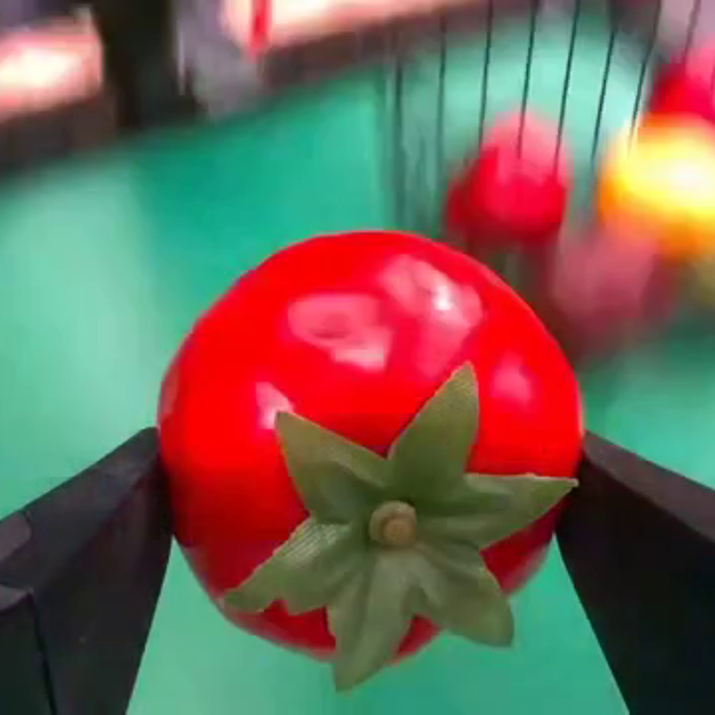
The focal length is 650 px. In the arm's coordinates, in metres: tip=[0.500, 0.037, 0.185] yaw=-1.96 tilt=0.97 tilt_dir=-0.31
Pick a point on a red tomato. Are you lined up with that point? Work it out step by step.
Red tomato: pixel (370, 310)
Where the gripper would land, going straight down: (380, 463)
Gap right in the image ≈ 0.000 m
Gap up in the image ≈ 0.006 m
Image right, in the arm's axes = (cos(yaw), sin(yaw)) = (cos(-1.96), sin(-1.96)) = (-0.379, -0.925)
Image up, in the arm's axes = (-sin(yaw), cos(yaw)) = (0.925, -0.379)
Move = gap right × image right + gap up × image up = 0.000 × (-0.379, -0.925) + 0.006 × (0.925, -0.379) = (0.006, -0.002) m
Goal = tip + move = (0.500, 0.037) + (0.006, -0.002) = (0.506, 0.035) m
Length of the move = √(0.006² + (-0.002)²) = 0.006 m
Lined up (within 0.02 m)? 0.006 < 0.02, so yes
